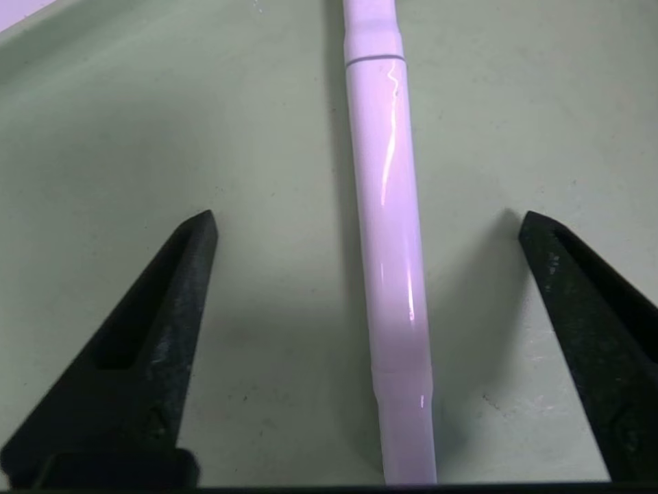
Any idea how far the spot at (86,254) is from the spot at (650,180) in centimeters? 14.7 centimeters
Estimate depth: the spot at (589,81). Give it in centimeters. 11.2 centimeters
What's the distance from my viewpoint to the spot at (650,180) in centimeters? 11.2 centimeters
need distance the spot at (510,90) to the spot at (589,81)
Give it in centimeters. 2.0 centimeters
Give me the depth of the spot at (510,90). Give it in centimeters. 11.2 centimeters
